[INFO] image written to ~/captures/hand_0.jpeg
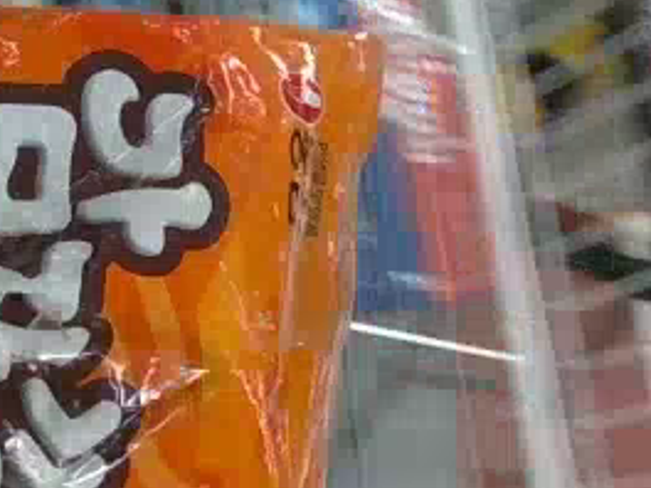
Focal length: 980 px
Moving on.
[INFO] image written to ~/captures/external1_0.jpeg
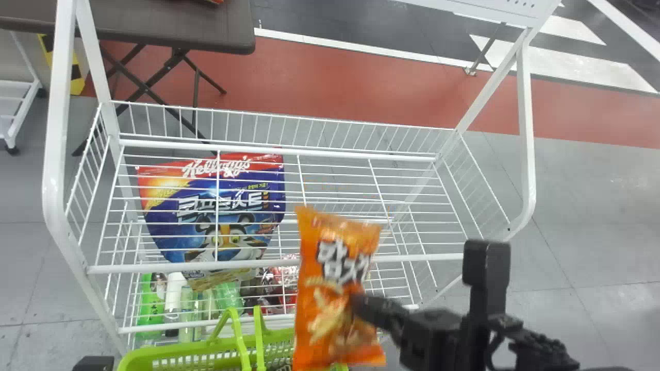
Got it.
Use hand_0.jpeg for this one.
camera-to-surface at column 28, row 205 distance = 18 cm
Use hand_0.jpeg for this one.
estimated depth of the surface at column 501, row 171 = 49 cm
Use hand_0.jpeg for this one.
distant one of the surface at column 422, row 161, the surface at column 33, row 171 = The surface at column 422, row 161
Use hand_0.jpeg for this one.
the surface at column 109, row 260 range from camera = 18 cm
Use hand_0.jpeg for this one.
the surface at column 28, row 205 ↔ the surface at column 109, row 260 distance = 2 cm
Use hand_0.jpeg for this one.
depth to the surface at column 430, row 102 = 49 cm
